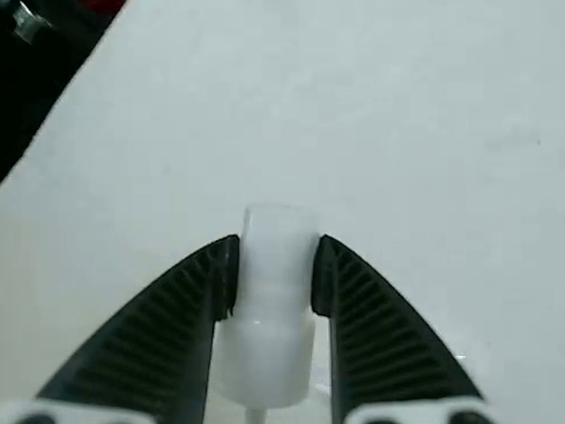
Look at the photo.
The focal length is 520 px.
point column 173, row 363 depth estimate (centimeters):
9.3
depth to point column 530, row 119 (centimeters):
25.1
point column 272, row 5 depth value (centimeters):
31.0
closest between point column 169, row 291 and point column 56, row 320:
point column 169, row 291
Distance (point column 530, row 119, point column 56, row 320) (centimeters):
29.9
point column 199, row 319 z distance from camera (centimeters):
10.6
